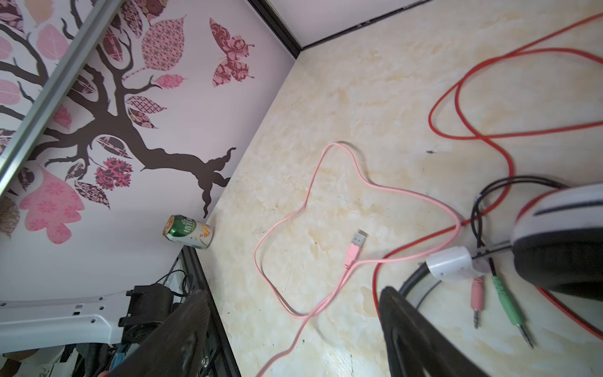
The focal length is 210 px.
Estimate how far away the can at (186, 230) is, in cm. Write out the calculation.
Physical size ≈ 12.2 cm
Edge pixels: (165, 224), (211, 239)
Size in pixels = sqrt((211 - 165)^2 + (239 - 224)^2) = 48 px
Distance from the camera = focal length * physical size / size in pixels = 210 * 12.2 / 48 = 53.4 cm
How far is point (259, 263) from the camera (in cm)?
42.1
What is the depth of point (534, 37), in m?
0.251
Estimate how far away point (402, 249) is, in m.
0.253
